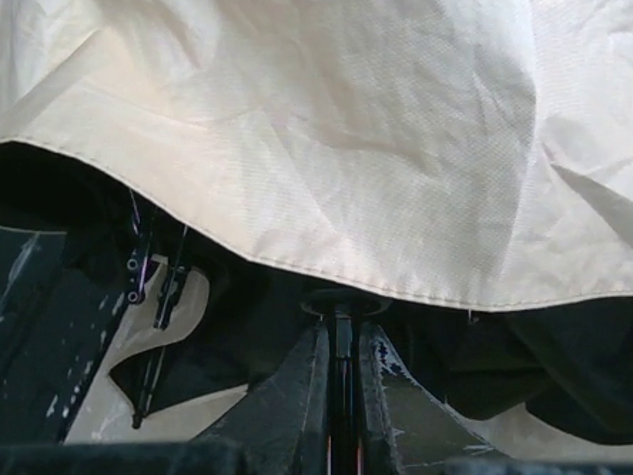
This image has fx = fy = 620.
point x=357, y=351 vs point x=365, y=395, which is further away For point x=357, y=351 versus point x=365, y=395, the deeper object is point x=357, y=351.
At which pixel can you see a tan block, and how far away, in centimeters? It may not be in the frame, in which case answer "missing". missing
